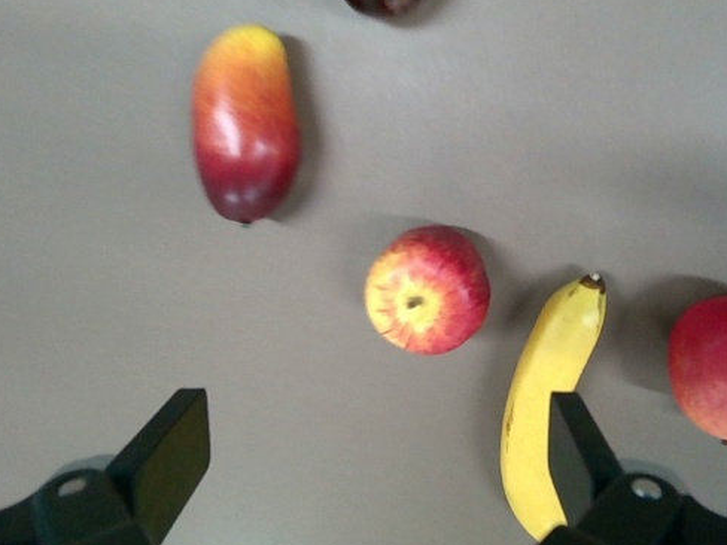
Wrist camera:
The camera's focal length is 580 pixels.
What's the lateral misalignment of the banana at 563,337 relative to the jaws?
A) left 96 mm
B) right 96 mm
B
Measure the sideways offset of the apple at 428,282 from the jaws. A rough figure will do.
right 18 mm
Where does the apple at 428,282 lie vertically with respect to the gripper's line of approach, according to the wrist camera? A rough figure will do.
up 6 mm
What forward distance along the gripper's pointing direction separates the fingertips from the apple at 428,282?
A) 47 mm
B) 103 mm
C) 153 mm
D) 70 mm
C
